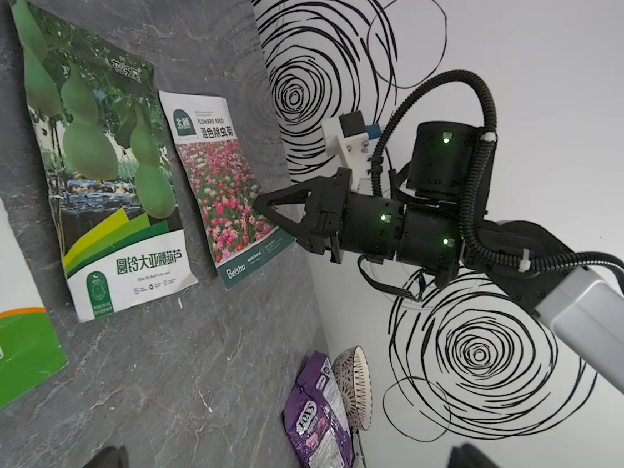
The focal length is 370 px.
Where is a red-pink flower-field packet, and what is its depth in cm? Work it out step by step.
Pixel: (246, 240)
Edges: (175, 93), (261, 266)
Size in the image = sqrt((261 - 175)^2 + (266 - 93)^2) = 193 px
Real size ≈ 18.5 cm
Depth = focal length * real size / size in the image = 370 * 18.5 / 193 = 35.5 cm
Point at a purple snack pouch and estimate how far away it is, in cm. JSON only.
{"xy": [313, 413], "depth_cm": 46.8}
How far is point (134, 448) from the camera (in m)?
0.23
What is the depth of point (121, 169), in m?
0.26
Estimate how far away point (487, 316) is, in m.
0.60
